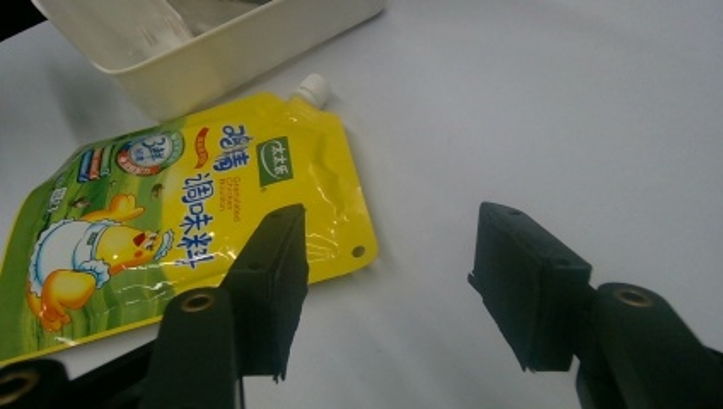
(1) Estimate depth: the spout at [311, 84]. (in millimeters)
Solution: approximately 241 millimeters
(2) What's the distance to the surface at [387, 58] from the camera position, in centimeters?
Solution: approximately 27.6 centimeters
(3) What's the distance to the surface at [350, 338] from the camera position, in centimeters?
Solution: approximately 17.0 centimeters
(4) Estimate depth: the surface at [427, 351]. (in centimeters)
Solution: approximately 16.2 centimeters
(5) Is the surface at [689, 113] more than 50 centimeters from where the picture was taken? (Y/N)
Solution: N
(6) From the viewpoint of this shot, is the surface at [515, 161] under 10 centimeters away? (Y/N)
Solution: N
